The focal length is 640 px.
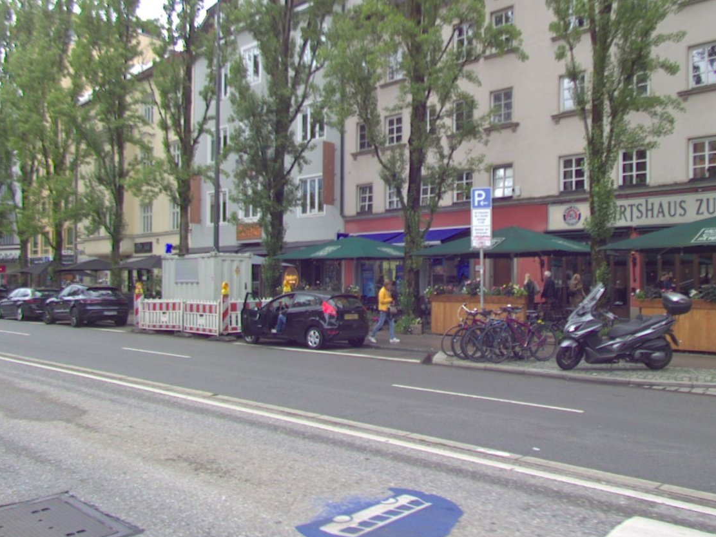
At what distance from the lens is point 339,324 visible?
1575cm

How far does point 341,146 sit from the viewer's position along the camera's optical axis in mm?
31798

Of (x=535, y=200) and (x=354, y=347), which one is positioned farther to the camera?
(x=535, y=200)

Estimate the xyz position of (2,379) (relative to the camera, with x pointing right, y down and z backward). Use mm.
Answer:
(-5305, 1611, -10030)

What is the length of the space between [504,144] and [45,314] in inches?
778

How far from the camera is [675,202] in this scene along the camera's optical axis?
20.5m

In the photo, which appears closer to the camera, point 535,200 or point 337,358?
point 337,358

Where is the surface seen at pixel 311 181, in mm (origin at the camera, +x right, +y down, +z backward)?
(-2342, -4378, -33594)

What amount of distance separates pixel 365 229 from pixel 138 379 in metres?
20.6

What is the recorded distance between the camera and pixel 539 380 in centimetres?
1096

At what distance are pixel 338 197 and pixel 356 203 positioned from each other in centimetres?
131

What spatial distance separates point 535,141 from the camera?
24219mm

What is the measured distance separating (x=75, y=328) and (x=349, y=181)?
44.9 feet

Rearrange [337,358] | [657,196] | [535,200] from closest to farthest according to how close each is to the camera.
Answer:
[337,358] → [657,196] → [535,200]

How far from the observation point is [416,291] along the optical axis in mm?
20538

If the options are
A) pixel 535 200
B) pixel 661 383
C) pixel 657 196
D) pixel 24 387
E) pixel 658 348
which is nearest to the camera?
pixel 24 387

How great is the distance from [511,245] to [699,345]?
560 cm

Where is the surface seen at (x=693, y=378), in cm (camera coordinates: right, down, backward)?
(558, 177, -1033)

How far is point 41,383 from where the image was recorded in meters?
9.43

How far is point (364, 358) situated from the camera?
48.3 feet

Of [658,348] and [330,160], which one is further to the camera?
[330,160]

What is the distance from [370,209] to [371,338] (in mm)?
16183

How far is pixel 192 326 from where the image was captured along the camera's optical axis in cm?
2013
